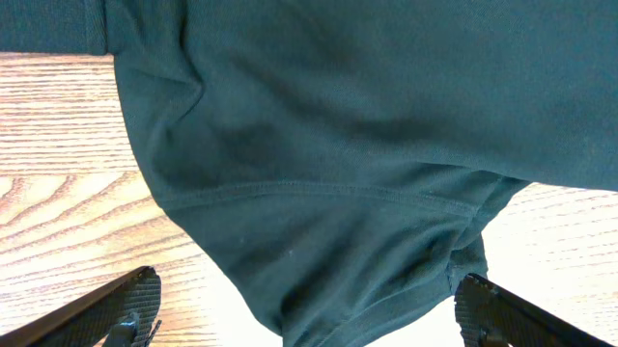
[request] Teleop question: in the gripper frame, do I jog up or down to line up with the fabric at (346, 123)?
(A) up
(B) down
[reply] A
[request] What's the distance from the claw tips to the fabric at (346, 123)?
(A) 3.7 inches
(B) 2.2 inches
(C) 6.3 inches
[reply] A
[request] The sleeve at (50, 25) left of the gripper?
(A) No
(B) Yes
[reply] B
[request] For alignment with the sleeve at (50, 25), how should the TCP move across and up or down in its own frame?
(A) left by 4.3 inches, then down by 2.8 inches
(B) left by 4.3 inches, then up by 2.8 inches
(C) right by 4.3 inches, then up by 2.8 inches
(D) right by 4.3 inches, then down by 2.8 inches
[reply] B
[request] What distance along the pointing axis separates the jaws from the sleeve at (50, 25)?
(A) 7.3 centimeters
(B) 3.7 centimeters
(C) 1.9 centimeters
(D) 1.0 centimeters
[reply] A
